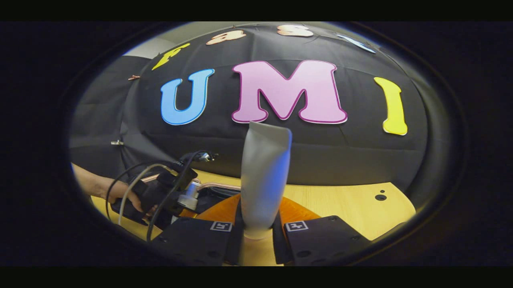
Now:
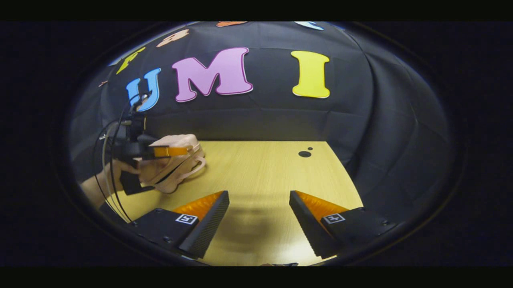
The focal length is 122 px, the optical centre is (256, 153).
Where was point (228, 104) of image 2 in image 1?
[310, 136]
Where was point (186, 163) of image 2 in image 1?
hidden
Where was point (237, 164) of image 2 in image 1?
hidden
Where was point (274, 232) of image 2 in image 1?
out of view
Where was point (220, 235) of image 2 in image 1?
out of view
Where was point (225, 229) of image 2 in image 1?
out of view
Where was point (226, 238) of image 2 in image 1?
out of view
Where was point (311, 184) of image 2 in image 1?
out of view
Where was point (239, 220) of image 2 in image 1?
out of view
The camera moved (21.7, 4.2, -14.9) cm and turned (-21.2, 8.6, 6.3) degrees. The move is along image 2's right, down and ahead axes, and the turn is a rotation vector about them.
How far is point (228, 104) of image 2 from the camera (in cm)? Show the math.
Match in image 1: (310, 136)
Lens distortion: too large to triangulate
Depth ≈ 47.7 cm
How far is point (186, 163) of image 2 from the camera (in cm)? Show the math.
Match in image 1: hidden, so can't triangulate
Depth ≈ 38.3 cm
